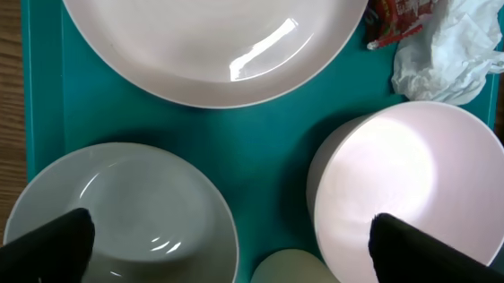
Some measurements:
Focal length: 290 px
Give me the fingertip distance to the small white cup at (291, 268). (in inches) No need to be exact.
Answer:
Distance is 4 in.
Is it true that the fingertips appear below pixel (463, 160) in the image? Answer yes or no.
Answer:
Yes.
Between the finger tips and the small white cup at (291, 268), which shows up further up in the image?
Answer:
The finger tips are further up in the image.
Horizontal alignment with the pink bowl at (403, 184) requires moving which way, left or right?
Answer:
Should be right.
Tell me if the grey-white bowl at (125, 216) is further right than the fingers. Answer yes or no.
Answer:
no
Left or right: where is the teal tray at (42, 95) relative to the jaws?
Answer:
Pretty sure it's left.
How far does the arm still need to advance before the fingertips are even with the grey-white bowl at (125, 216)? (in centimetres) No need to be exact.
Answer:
Estimated 7 cm.
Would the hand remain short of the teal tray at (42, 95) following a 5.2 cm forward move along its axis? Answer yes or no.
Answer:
yes
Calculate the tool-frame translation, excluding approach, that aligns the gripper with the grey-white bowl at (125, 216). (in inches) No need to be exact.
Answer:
Move 3 in left and 3 in down.
